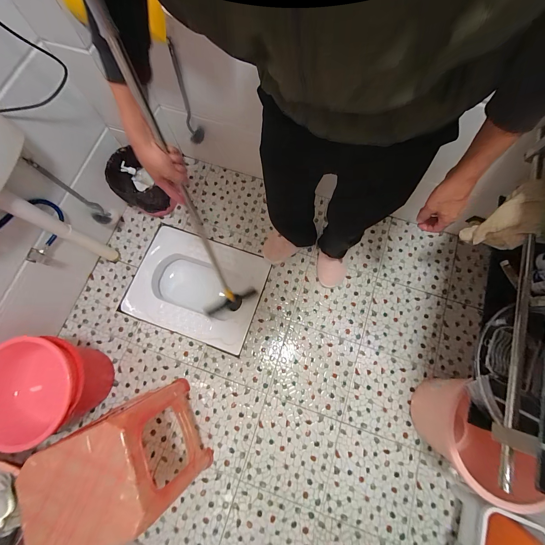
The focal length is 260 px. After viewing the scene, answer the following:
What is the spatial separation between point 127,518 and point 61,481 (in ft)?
0.561

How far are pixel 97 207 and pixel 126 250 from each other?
215 millimetres

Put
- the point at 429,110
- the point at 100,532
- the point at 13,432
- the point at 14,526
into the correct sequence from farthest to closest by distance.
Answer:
the point at 13,432 → the point at 14,526 → the point at 100,532 → the point at 429,110

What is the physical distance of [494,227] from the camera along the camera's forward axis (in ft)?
2.055

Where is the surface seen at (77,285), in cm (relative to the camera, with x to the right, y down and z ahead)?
(-84.0, 5.5, 114.1)

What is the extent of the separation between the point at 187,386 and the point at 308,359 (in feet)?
1.598

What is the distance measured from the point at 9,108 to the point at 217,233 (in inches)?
28.57

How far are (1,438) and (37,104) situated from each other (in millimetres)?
971

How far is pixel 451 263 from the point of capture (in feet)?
3.722

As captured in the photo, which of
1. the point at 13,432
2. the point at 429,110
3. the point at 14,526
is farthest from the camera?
the point at 13,432

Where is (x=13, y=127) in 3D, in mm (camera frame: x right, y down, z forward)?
(-683, -382, 697)

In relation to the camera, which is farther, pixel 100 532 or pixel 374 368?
pixel 374 368

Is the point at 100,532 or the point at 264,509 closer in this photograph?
the point at 100,532

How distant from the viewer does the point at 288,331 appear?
110.3 cm

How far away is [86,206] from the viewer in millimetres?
1072

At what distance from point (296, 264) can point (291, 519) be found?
0.923 meters

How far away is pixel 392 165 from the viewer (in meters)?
0.641

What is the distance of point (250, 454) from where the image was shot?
97.1cm

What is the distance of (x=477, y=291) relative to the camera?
109.2cm

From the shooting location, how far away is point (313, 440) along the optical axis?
984mm

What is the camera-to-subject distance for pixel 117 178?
1073 mm

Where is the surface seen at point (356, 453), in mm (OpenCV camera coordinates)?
(308, 665, 971)
